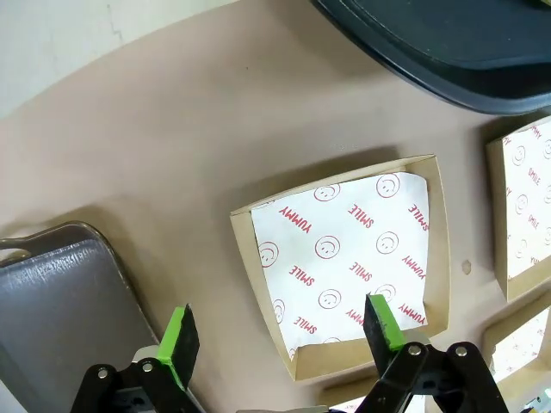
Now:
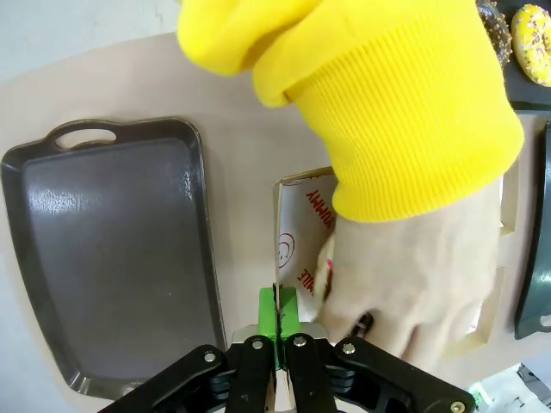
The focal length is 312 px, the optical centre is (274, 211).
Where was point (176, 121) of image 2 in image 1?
[71, 227]
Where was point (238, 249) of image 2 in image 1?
[219, 360]
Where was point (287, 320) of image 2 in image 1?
moved
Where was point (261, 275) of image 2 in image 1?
[257, 381]
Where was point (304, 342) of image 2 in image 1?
on the gripper
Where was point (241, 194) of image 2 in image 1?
[199, 297]
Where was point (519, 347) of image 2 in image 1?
out of view
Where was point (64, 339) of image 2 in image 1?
out of view
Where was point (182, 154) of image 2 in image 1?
[106, 258]
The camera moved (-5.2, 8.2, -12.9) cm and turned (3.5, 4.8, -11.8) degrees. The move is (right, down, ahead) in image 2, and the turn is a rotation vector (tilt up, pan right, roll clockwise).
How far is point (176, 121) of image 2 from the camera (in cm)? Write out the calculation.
Match in image 1: (71, 227)
Lens distortion: too large to triangulate
Depth by eye ≈ 29.8 cm
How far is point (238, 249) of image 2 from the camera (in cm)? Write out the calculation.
Match in image 1: (219, 360)
Lens distortion: too large to triangulate
Depth by eye ≈ 35.8 cm
